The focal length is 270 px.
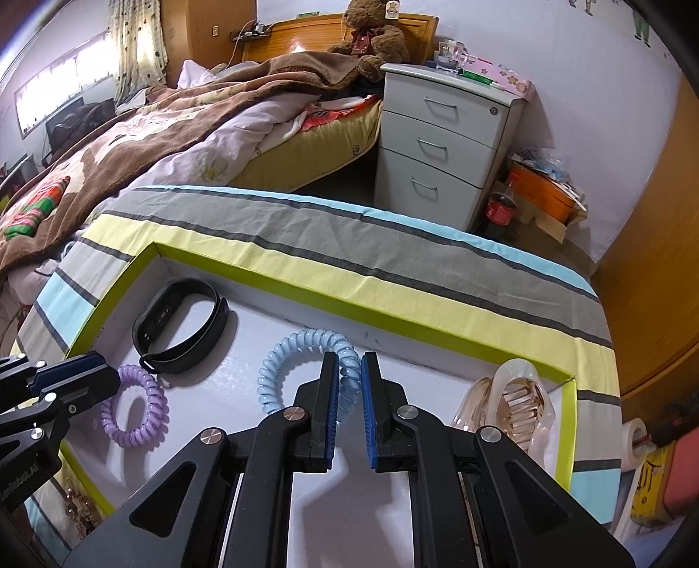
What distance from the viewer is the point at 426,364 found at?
0.135 meters

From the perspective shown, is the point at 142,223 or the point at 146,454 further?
the point at 142,223

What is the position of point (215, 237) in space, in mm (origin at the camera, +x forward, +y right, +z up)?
(196, -107, 46)

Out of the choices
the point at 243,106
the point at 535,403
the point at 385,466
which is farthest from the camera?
the point at 243,106

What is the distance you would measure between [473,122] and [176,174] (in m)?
0.731

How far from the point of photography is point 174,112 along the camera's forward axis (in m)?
0.746

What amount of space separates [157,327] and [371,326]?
0.422ft

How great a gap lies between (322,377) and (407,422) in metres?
0.038

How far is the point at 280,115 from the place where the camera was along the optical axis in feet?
1.911

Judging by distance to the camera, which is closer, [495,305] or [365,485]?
[365,485]

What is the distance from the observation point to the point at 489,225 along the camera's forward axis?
0.831m

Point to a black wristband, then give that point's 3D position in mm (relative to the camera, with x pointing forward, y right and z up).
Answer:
(179, 323), at (146, -106, -19)

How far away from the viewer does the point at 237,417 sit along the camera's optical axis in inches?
4.61

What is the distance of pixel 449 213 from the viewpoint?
0.832m

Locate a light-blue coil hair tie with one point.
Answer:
(284,354)

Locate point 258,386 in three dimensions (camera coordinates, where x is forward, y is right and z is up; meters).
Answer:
(0.127, -0.046, -0.048)

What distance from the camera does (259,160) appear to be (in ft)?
1.883

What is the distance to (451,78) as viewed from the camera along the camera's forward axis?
528 mm

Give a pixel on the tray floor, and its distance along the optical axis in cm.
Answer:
(131, 411), 10.8 cm

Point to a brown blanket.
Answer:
(131, 131)

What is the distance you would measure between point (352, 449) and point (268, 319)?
0.085 metres
